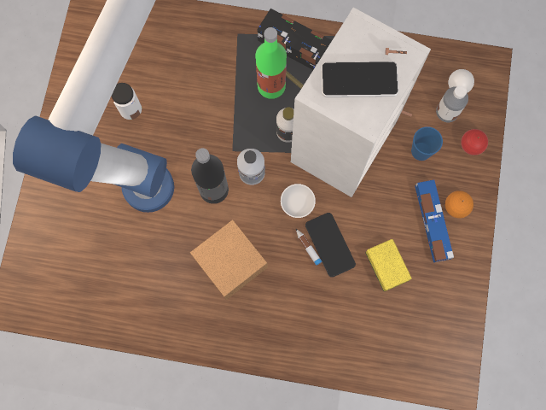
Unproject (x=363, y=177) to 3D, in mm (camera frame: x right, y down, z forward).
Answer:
(234, -72, 1850)

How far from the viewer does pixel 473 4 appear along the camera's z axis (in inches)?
113.12

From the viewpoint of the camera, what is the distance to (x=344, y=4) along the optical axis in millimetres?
2876

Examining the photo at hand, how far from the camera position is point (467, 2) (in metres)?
2.875

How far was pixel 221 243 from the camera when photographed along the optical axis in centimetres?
174.7

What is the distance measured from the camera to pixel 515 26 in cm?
284.9

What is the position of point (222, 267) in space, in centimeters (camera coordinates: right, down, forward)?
(-12.4, 15.3, 173.3)

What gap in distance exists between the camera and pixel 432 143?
185.6 centimetres

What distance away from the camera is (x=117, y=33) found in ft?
4.120

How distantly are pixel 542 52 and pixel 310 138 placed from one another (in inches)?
63.76

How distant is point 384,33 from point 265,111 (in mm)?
506

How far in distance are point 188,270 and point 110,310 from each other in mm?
219

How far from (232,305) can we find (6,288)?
0.574 metres

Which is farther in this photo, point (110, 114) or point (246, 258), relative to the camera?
point (110, 114)

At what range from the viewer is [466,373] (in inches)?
68.73

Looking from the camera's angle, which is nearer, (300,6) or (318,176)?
(318,176)

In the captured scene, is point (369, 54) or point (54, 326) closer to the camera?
point (369, 54)
